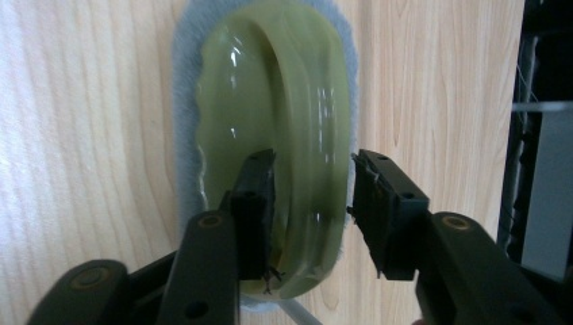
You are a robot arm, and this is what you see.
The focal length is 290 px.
The point at x=327, y=16 sits 176mm from the camera.
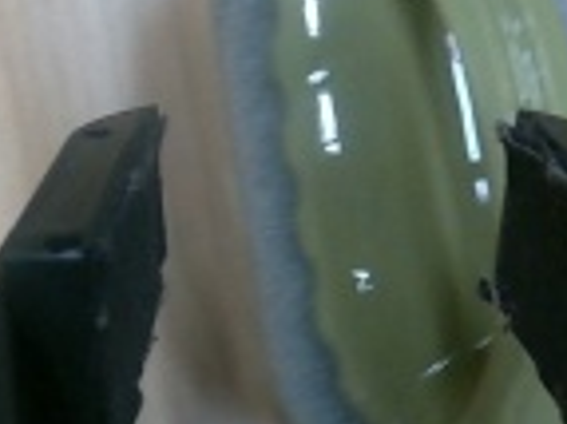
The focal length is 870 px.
The glossy olive-green oval dish at x=414, y=160 sits 154mm from the camera.
